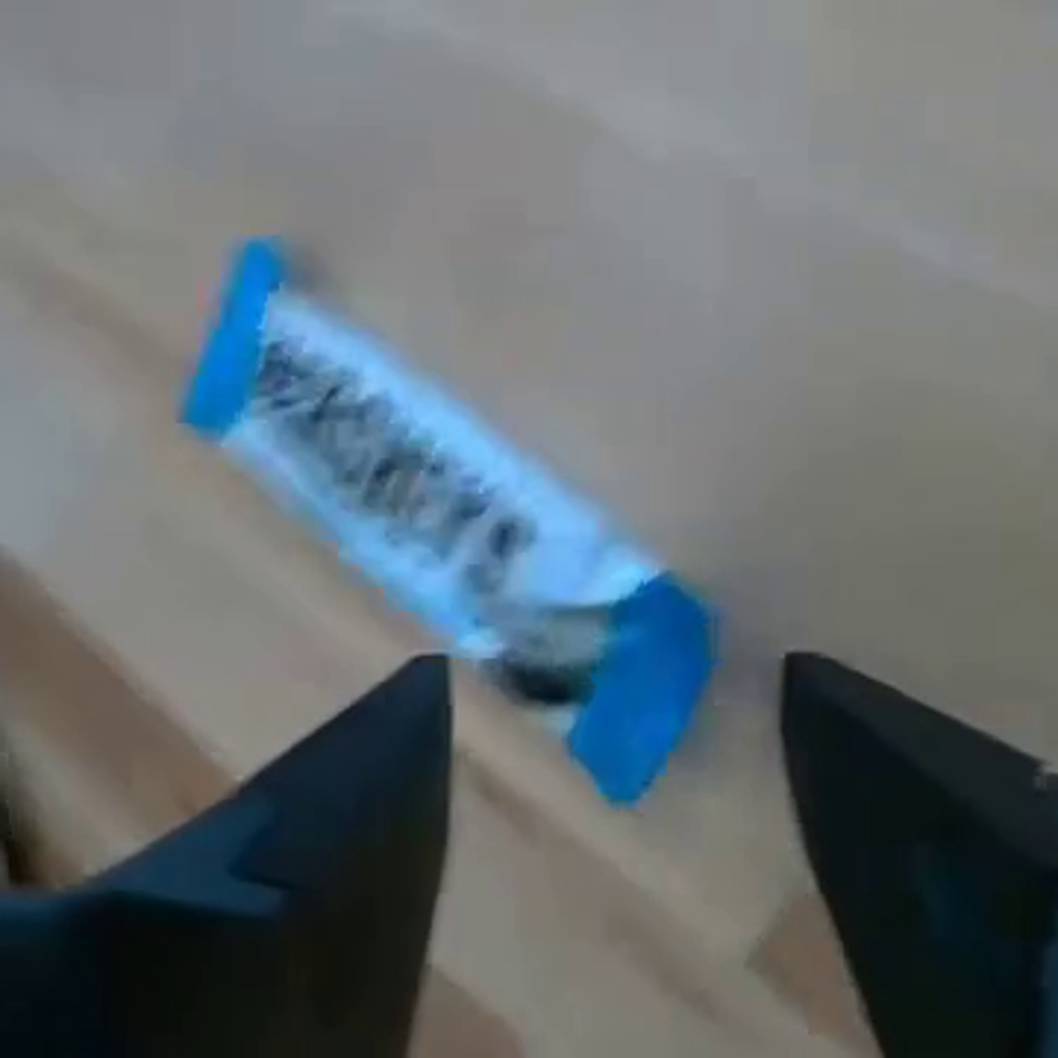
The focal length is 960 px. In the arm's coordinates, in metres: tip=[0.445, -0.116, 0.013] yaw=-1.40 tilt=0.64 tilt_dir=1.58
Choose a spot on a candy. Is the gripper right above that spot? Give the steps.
Candy: pixel (439, 530)
Going straight down, the gripper lands at: (675, 669)
Error right in the image ≈ -0.037 m
Error up in the image ≈ 0.011 m
Image right, in the arm's axes = (cos(yaw), sin(yaw)) = (cos(-1.40), sin(-1.40)) = (0.170, -0.985)
Image up, in the arm's axes = (-sin(yaw), cos(yaw)) = (0.985, 0.170)
Move = error right × image right + error up × image up = -0.037 × (0.170, -0.985) + 0.011 × (0.985, 0.170) = (0.005, 0.038) m
Target = tip + move = (0.445, -0.116) + (0.005, 0.038) = (0.450, -0.078) m
Distance to move = √(0.005² + 0.038²) = 0.038 m
Lined up (within 0.02 m)? 0.038 ≥ 0.02, so no
